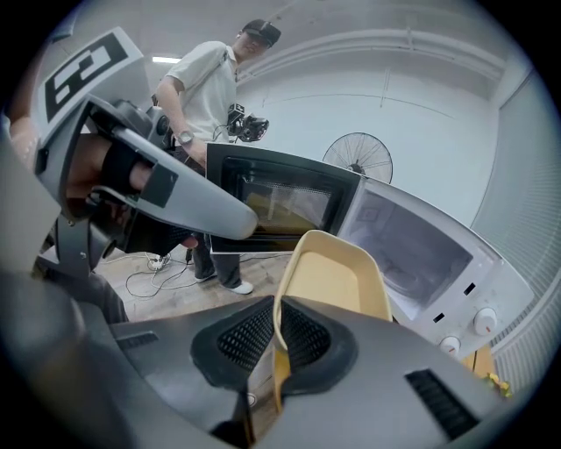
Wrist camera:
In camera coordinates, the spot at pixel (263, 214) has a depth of 29.8 cm.
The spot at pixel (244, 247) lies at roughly 31.7 cm from the camera.
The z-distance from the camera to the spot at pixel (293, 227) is 33.8 cm.
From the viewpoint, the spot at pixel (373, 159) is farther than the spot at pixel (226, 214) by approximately 109.4 cm.
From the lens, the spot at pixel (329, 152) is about 164.8 cm away.
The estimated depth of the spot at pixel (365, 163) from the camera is 120.6 cm.
